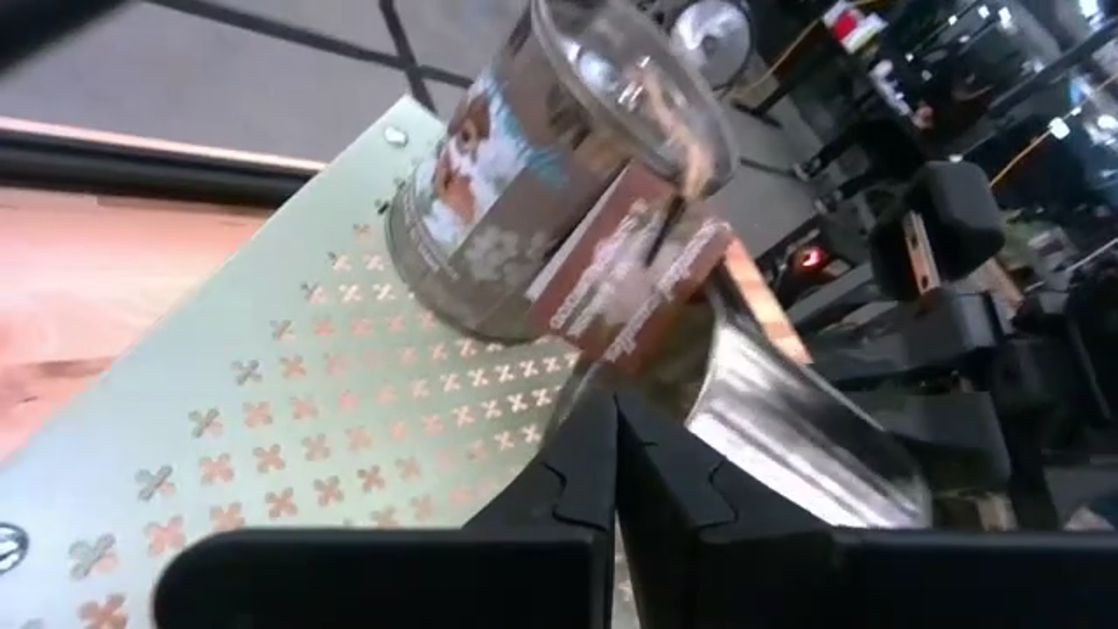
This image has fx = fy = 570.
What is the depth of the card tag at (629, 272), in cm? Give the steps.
Actual size ~ 3.7 cm
Opposite edges: (575, 233), (679, 309)
Size in pixels = sqrt((679 - 575)**2 + (309 - 233)**2) = 129 px
Depth = focal length * actual size / size in pixels = 570 * 3.7 / 129 = 16.3 cm
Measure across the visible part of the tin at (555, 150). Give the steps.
Actual size ~ 11.7 cm
Opposite edges: (403, 277), (673, 54)
Size in pixels = sqrt((673 - 403)**2 + (277 - 54)**2) = 350 px
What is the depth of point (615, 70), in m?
0.17
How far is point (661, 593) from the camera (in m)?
0.07
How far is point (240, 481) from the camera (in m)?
0.14
